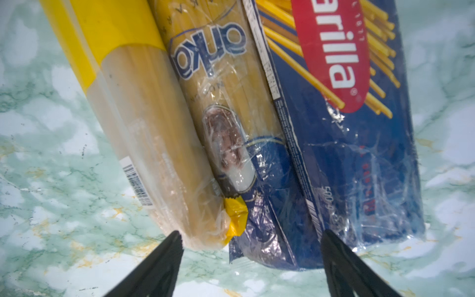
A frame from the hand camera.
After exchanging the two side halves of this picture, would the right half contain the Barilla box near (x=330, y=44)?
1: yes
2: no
2: no
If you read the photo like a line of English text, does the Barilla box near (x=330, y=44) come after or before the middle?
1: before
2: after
2: after
